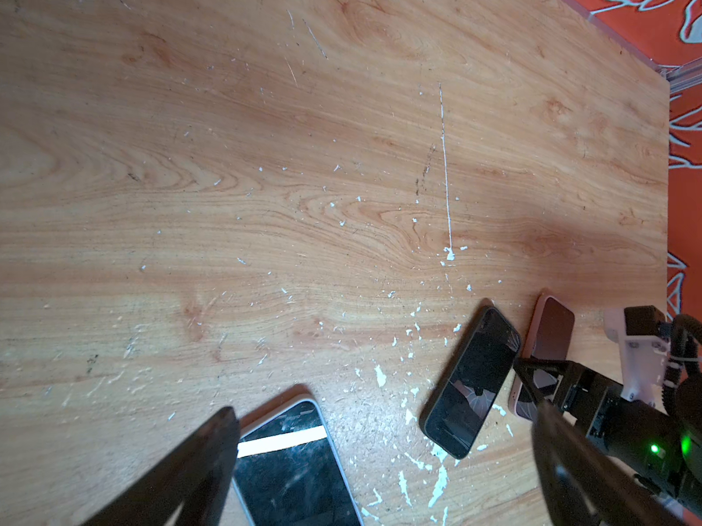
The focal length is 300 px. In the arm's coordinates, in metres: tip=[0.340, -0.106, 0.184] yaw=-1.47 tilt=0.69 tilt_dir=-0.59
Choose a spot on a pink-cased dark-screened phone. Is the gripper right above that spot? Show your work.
Pink-cased dark-screened phone: pixel (554, 318)
Going straight down, the gripper lands at: (282, 328)
Error right in the picture ≈ 0.346 m
Error up in the picture ≈ -0.018 m, ignoring height (the point only appears above the landing spot because of the viewpoint)
Picture right, in the arm's axes = (cos(yaw), sin(yaw)) = (cos(-1.47), sin(-1.47)) = (0.101, -0.995)
Picture up, in the arm's axes = (-sin(yaw), cos(yaw)) = (0.995, 0.101)
Move = error right × picture right + error up × picture up = 0.346 × (0.101, -0.995) + (-0.018) × (0.995, 0.101) = (0.017, -0.346) m
Goal = tip + move = (0.340, -0.106) + (0.017, -0.346) = (0.357, -0.452) m
Length of the move = √(0.017² + (-0.346)²) = 0.346 m
Lined up (within 0.02 m)? 0.346 ≥ 0.02, so no
